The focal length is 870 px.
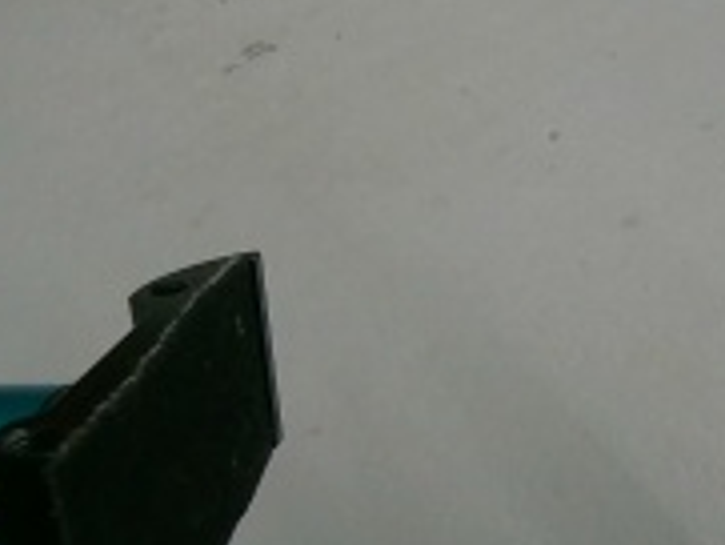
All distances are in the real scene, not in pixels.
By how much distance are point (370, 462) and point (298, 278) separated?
0.046 metres

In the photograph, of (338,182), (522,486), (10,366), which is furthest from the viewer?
(338,182)

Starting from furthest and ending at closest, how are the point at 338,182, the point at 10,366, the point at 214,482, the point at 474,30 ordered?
the point at 474,30, the point at 338,182, the point at 10,366, the point at 214,482

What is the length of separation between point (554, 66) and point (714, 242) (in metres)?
0.069

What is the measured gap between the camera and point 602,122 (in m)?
0.205

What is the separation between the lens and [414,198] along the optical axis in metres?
0.197

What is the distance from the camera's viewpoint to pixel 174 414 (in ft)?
0.274

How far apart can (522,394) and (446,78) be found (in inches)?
3.74

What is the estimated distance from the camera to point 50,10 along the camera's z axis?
25.9 cm

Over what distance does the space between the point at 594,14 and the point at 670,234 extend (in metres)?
0.082

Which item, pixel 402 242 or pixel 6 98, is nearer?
pixel 402 242

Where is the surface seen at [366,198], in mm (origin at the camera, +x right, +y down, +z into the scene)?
(2, -17, 199)

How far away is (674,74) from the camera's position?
0.214 m

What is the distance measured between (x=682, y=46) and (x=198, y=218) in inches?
5.14

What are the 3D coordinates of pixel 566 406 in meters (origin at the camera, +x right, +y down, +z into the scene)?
(0.038, 0.025, 0.158)

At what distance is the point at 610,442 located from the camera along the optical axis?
15.2 centimetres

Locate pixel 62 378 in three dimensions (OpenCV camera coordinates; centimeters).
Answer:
(-5.5, 2.0, 17.8)

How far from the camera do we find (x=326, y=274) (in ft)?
0.611

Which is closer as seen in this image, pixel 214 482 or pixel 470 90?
pixel 214 482

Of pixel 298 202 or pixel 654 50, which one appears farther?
pixel 654 50

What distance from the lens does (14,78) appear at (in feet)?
0.790

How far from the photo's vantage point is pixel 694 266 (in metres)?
0.174

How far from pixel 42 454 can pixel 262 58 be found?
0.595 ft
